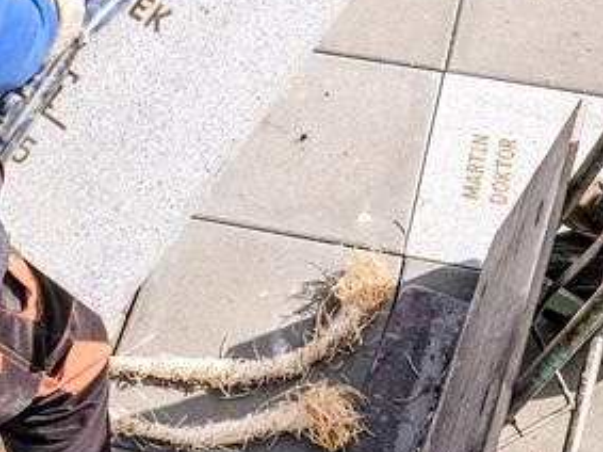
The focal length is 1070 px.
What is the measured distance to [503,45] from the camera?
159 inches

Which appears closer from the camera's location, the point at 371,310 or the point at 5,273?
the point at 5,273

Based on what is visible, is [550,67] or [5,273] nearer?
[5,273]

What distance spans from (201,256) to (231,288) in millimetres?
162

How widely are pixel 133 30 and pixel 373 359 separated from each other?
1.39 meters

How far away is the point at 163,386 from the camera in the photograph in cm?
337

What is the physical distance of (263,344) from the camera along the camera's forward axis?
345cm

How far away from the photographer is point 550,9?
4136 millimetres

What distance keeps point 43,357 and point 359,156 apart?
1743 mm

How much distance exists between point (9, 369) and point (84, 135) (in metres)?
1.54

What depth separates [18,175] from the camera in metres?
3.59

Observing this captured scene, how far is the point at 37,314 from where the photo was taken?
234 cm

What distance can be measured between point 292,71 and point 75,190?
933 millimetres

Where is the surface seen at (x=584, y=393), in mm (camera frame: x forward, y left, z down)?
(2622, -689, 407)

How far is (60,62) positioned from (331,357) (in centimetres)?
133

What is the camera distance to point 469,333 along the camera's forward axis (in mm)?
2894

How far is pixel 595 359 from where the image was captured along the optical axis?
2590 mm

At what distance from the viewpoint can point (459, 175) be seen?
147 inches

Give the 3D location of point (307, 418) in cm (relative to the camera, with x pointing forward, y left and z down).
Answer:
(320, -2, 57)

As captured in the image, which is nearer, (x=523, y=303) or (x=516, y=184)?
(x=523, y=303)

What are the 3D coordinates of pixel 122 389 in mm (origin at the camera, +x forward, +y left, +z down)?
(3367, 561, 510)
